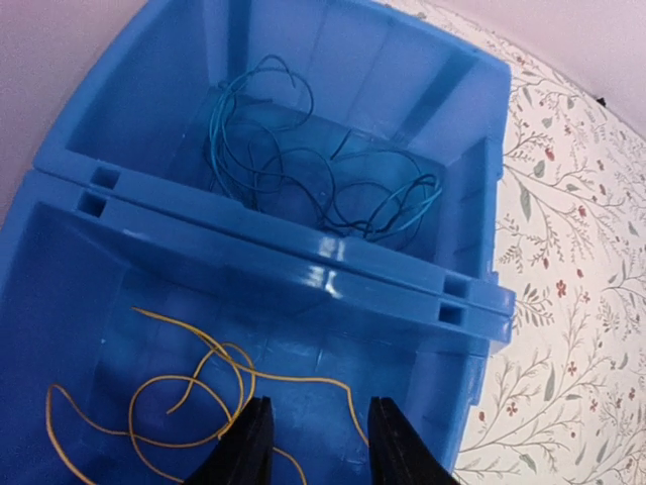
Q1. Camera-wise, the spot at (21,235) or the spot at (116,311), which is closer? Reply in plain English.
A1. Comparing how far the spot at (21,235) and the spot at (116,311) are from the camera, the nearer is the spot at (21,235).

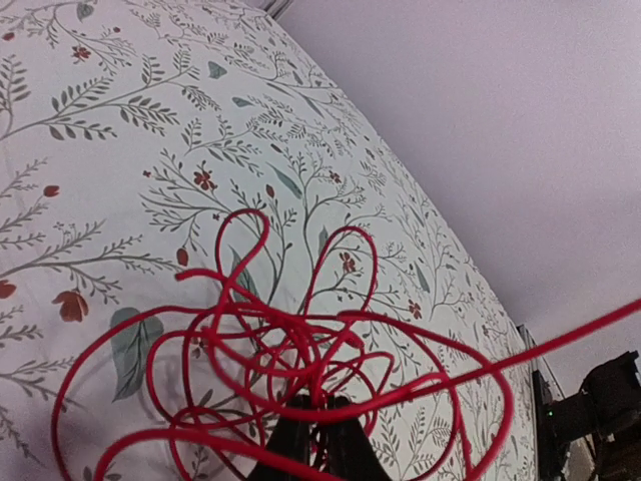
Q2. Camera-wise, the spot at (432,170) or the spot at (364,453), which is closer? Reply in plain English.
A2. Comparing how far the spot at (432,170) and the spot at (364,453) are from the camera, the nearer is the spot at (364,453).

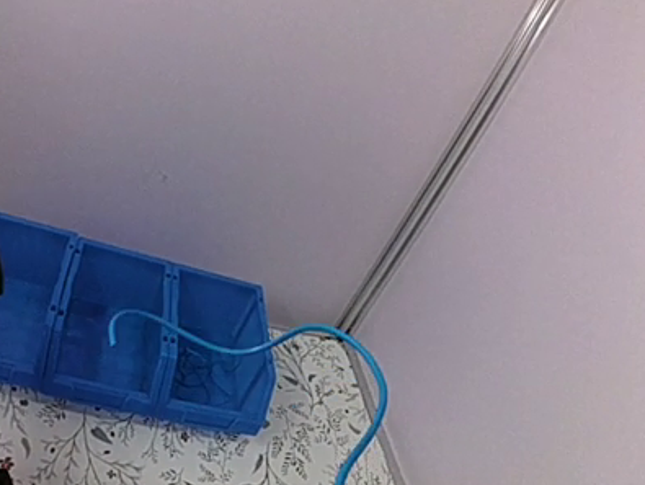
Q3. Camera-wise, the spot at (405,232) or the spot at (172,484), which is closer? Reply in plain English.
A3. Comparing how far the spot at (405,232) and the spot at (172,484) are from the camera, the nearer is the spot at (172,484).

